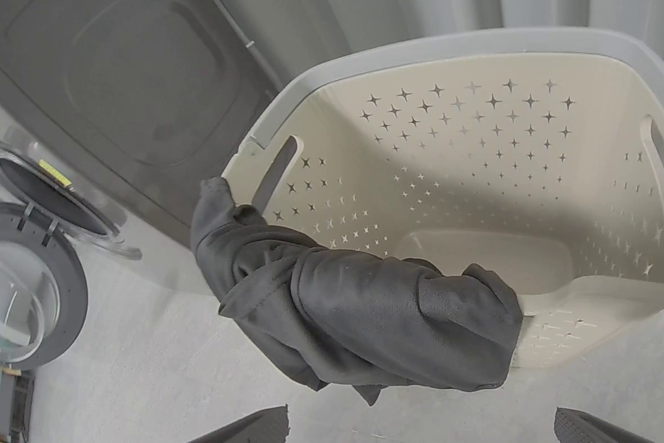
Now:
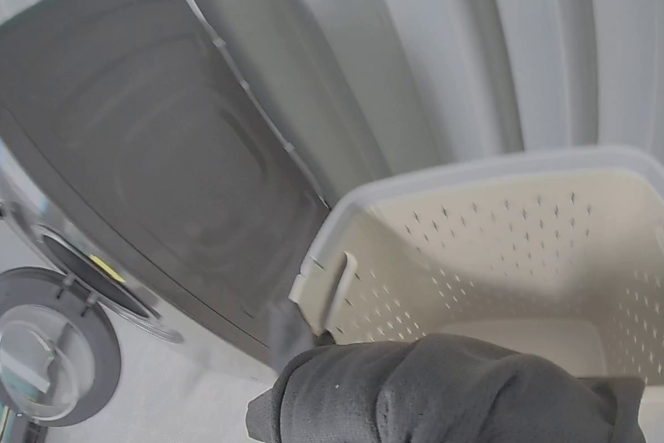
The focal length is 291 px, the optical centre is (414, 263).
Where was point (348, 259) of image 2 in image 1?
[296, 143]
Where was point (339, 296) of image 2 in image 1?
[283, 181]
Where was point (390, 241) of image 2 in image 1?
[347, 131]
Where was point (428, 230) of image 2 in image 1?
[388, 117]
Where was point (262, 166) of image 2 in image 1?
[219, 63]
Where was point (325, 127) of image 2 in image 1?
[292, 28]
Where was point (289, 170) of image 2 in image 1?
[249, 70]
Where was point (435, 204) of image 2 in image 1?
[394, 85]
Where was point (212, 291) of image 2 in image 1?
[162, 191]
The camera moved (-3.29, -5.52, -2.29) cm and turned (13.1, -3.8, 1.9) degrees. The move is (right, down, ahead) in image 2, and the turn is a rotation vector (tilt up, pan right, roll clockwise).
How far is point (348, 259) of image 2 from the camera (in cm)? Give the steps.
Match in image 1: (296, 143)
Lens distortion: too large to triangulate
Estimated depth: about 37.9 cm
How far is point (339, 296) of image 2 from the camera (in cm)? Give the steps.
Match in image 1: (283, 181)
Lens distortion: too large to triangulate
Estimated depth: about 36.2 cm
